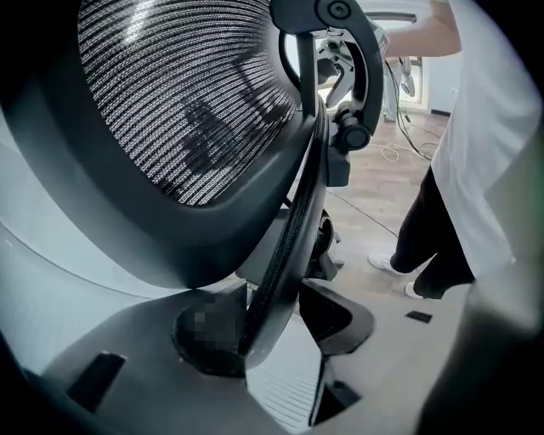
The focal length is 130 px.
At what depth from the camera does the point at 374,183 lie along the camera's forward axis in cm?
112.5

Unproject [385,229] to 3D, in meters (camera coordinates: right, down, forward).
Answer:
(0.962, 0.111, 0.884)

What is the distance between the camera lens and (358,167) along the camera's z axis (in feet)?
4.283

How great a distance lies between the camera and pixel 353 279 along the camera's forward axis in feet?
2.754

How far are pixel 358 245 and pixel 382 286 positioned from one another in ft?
1.260

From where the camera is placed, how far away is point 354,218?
106.5 cm

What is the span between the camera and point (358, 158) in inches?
53.80

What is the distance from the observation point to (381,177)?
3.650 ft

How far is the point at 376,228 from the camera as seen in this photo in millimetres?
928

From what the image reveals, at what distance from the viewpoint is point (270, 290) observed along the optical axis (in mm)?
74

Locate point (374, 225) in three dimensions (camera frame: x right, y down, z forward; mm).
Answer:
(887, 77, 946)

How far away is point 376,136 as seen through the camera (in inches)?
54.25

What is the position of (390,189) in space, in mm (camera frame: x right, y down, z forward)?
(1190, -281, 1011)
